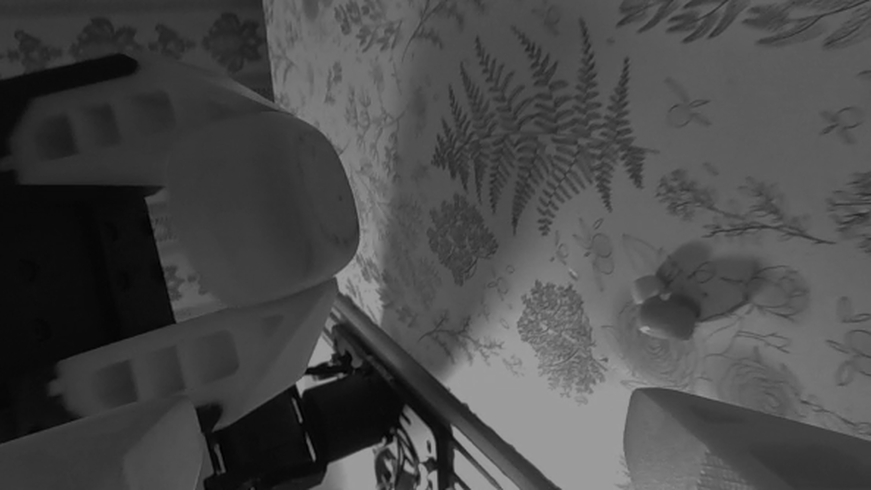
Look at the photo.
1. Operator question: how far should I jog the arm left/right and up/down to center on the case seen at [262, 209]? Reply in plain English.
Roughly 30 millimeters to the left and 21 millimeters up.
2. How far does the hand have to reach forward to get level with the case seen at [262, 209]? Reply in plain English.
34 millimeters ahead.
